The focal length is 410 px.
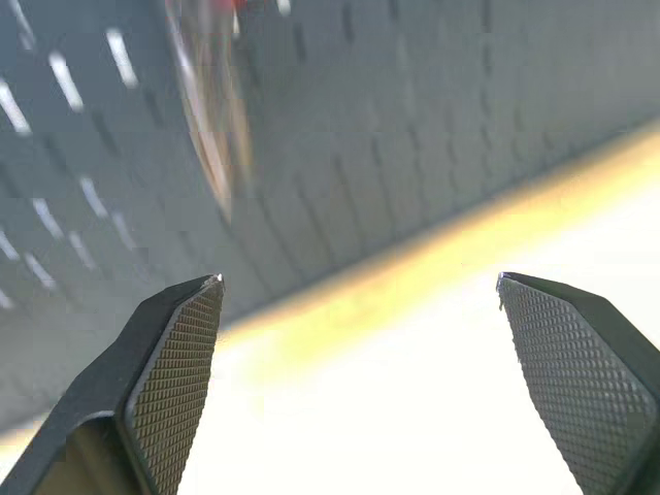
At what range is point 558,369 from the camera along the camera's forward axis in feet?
0.256

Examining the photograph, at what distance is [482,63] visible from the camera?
231 mm

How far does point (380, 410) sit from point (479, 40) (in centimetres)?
20.8

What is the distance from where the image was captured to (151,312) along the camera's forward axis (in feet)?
0.245

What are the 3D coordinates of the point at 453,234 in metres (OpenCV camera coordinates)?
(0.089, -0.010, 0.294)

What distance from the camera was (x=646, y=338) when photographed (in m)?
0.067

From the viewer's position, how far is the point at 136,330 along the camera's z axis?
2.76 inches

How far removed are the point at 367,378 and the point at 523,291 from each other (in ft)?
0.513

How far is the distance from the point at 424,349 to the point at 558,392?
0.162m

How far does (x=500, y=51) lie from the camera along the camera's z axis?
0.751 feet

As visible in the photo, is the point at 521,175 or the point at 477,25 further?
the point at 521,175

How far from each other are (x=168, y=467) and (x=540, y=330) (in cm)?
7.6

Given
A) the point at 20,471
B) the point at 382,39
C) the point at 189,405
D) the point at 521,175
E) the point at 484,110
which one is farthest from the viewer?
the point at 521,175

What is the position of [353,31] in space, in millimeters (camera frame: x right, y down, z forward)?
(11, -103, 192)

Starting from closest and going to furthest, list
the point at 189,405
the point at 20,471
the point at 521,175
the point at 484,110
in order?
the point at 20,471, the point at 189,405, the point at 484,110, the point at 521,175

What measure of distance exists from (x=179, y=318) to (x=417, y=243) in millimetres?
242

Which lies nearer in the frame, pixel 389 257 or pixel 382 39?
pixel 382 39

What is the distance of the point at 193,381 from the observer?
8.0 centimetres

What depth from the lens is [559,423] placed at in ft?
0.256

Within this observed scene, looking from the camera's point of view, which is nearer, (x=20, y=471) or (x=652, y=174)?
(x=20, y=471)

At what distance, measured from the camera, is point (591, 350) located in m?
0.069

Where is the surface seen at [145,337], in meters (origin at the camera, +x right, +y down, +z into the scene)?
(-0.031, 0.015, 0.068)
